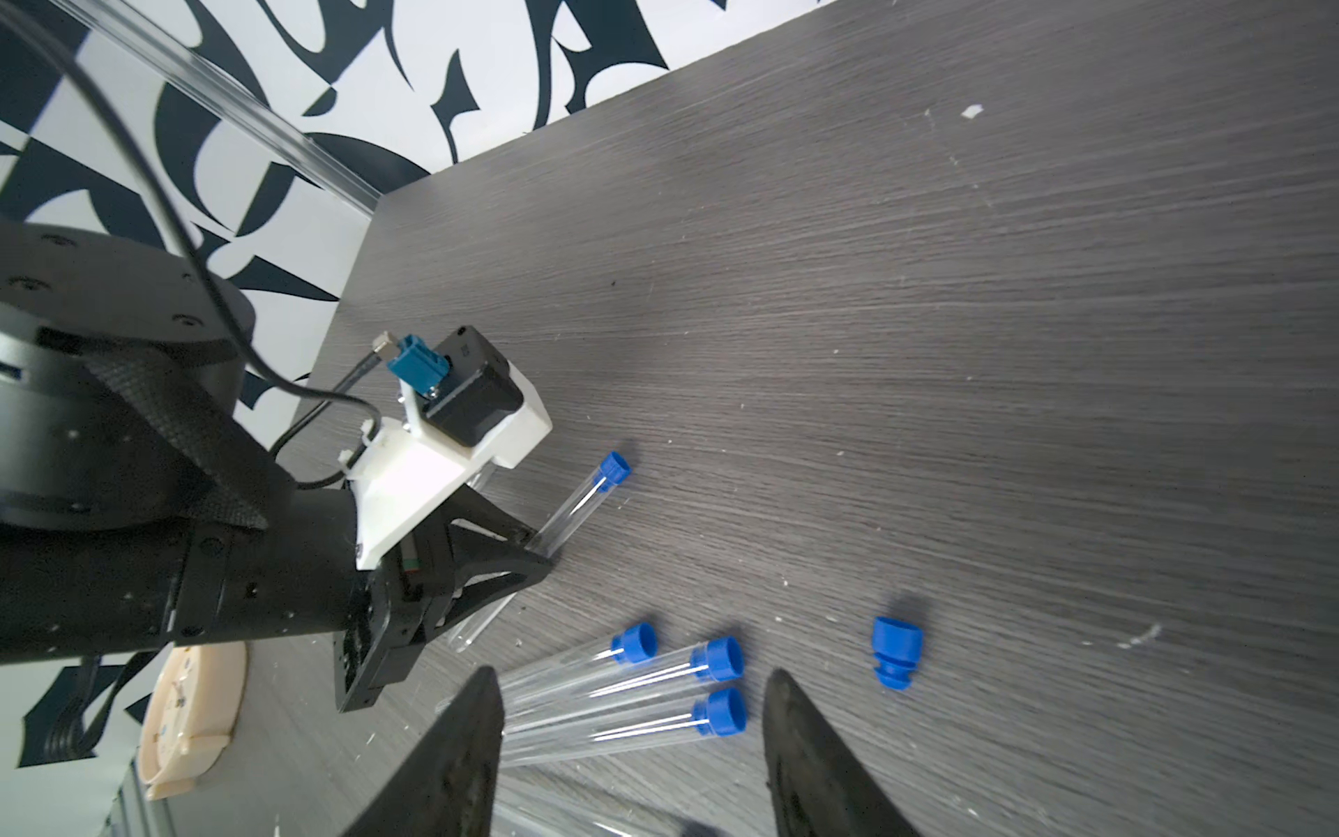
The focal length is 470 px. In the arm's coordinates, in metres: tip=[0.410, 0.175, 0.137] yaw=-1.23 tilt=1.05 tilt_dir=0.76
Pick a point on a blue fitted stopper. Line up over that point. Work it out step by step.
Blue fitted stopper: pixel (722, 710)
Spot straight below the gripper: (829, 680)
Offset right in the image ≈ -0.040 m
Offset up in the image ≈ -0.011 m
Image right, in the arm's axes = (cos(yaw), sin(yaw)) = (cos(-1.23), sin(-1.23)) = (0.334, -0.942)
Image up, in the arm's axes = (-sin(yaw), cos(yaw)) = (0.942, 0.334)
Move = offset right × image right + offset up × image up = -0.040 × (0.334, -0.942) + (-0.011) × (0.942, 0.334) = (-0.024, 0.034) m
Target = tip + move = (0.410, 0.175) + (-0.024, 0.034) = (0.386, 0.209) m
Distance to move = √((-0.024)² + 0.034²) = 0.042 m
Lined up before the move (within 0.02 m)? 0.042 ≥ 0.02, so no
